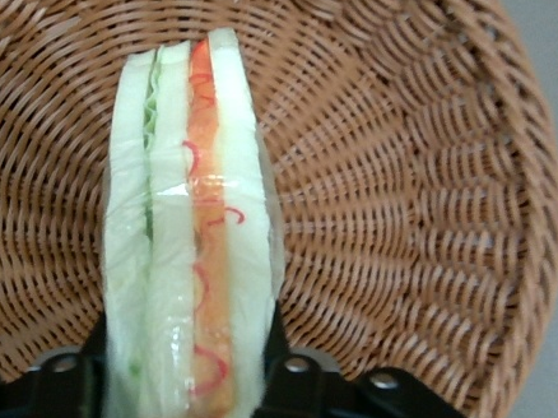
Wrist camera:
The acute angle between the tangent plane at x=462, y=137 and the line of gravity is 24°.
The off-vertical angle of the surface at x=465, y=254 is 30°.
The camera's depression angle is 75°.
